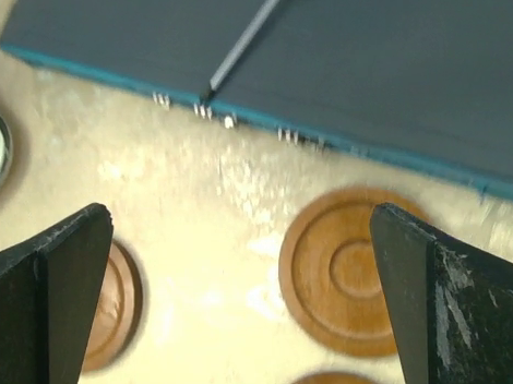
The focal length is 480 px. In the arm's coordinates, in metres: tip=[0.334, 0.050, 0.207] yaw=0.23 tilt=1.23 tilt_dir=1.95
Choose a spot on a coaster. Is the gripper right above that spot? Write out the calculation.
Coaster: pixel (327, 274)
Going straight down, the gripper lands at: (349, 262)
Gap right in the image ~ -0.014 m
Gap up in the image ~ -0.008 m
Image right, in the arm's axes = (cos(yaw), sin(yaw)) = (cos(0.23), sin(0.23)) = (0.974, 0.228)
Image up, in the arm's axes = (-sin(yaw), cos(yaw)) = (-0.228, 0.974)
Move = gap right * image right + gap up * image up = -0.014 * (0.974, 0.228) + (-0.008) * (-0.228, 0.974) = (-0.012, -0.011) m
New position = tip + move = (0.334, 0.050) + (-0.012, -0.011) = (0.322, 0.039) m
Length of the move = sqrt((-0.012)**2 + (-0.011)**2) = 0.016 m
Lined up (within 0.02 m)? 0.016 < 0.02, so yes
